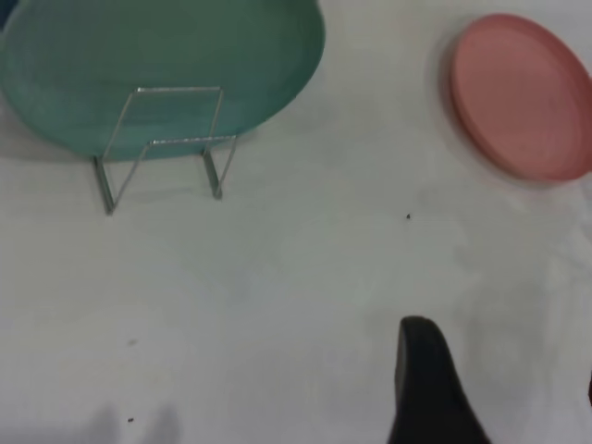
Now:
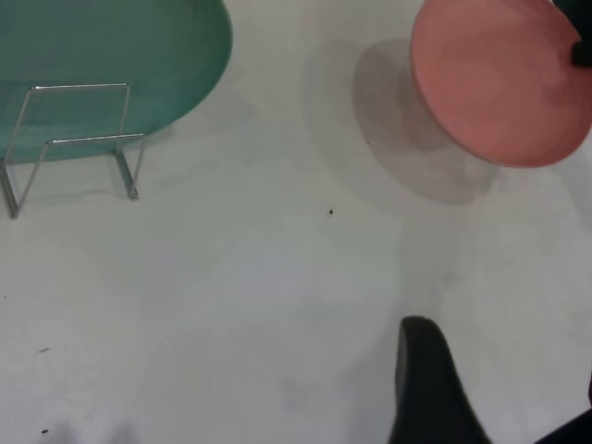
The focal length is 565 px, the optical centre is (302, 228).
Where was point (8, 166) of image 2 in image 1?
[105, 164]
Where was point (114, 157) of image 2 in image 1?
[201, 157]
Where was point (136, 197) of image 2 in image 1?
[220, 197]
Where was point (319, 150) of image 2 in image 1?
[399, 154]
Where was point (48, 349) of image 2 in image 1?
[138, 339]
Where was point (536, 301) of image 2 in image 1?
out of view
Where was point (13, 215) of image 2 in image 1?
[109, 211]
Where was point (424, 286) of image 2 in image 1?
[503, 296]
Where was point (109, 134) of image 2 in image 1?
[199, 135]
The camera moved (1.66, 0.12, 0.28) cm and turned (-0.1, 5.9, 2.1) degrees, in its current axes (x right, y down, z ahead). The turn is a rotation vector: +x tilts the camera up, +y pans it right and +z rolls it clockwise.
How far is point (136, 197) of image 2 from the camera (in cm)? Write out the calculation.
Same point in image 1: (220, 197)
Lens distortion: small
Corrected for the turn = (220, 197) rotated by (0.1, -5.9, -2.1) degrees = (158, 200)
Parallax in x = 158 − 136 = 22 px
Pixels from centre = 158 − 302 = -144 px
Depth = (focal length × move right − pixels from centre × move ahead) / parallax = (565 × 1.66 − (-144) × 0.28) / 22 = (937.9 − (-40.32)) / 22 = 978.22 / 22 = 44.5 cm
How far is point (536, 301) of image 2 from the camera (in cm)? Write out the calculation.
Same point in image 1: out of view, so can't triangulate
Estimated depth ≈ 60.6 cm
